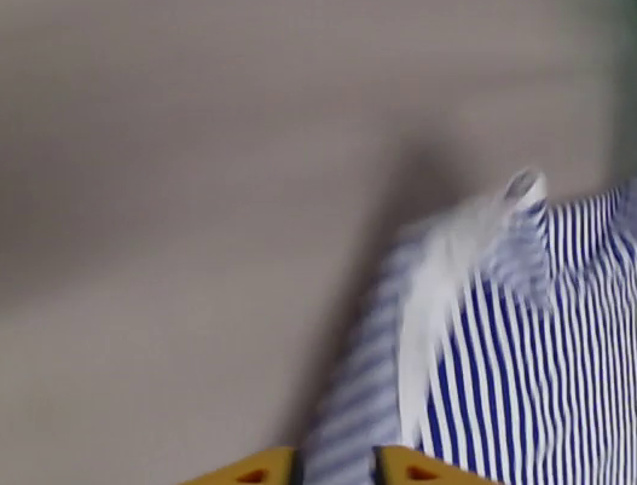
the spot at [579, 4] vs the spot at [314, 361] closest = spot at [314, 361]
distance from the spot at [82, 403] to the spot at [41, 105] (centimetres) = 10
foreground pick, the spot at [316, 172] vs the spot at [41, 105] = spot at [41, 105]
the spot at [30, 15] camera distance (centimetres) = 15
